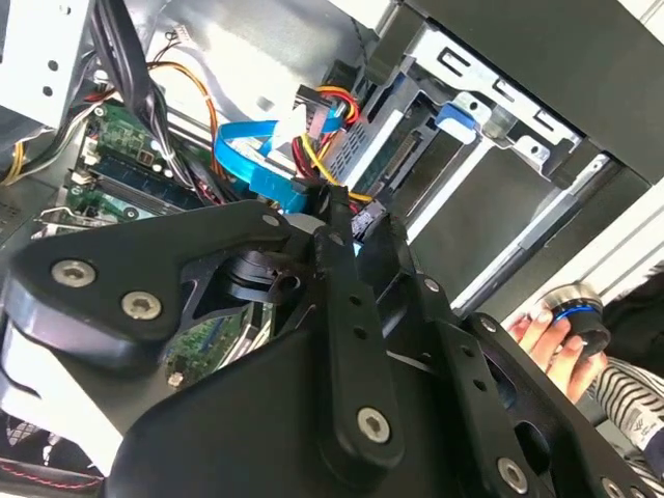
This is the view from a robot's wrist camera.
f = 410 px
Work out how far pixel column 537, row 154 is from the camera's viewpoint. Pixel column 537, row 154 sits 0.176 meters from the camera.
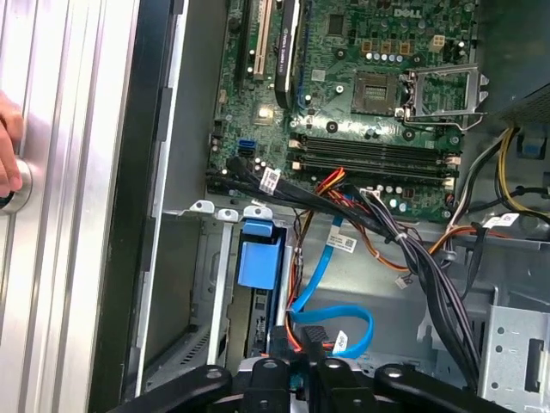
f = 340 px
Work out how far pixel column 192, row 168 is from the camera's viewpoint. Pixel column 192, row 168 sits 0.295 meters from the camera.
